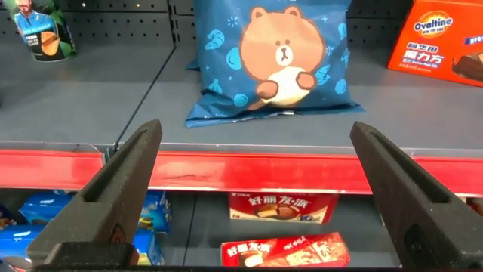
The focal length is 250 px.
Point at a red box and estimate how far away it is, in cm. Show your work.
Pixel: (307, 208)
Opposite edges: (229, 205), (333, 209)
Apparent span = sqrt((333 - 229)^2 + (209 - 205)^2) = 104 px
Real span: about 25.7 cm
Distance = focal length * real span / apparent span = 250 * 25.7 / 104 = 61.8 cm
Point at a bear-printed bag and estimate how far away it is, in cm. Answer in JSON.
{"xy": [272, 51], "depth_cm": 26.1}
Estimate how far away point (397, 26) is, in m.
0.449
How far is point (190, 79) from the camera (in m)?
0.375
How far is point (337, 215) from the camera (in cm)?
64.4
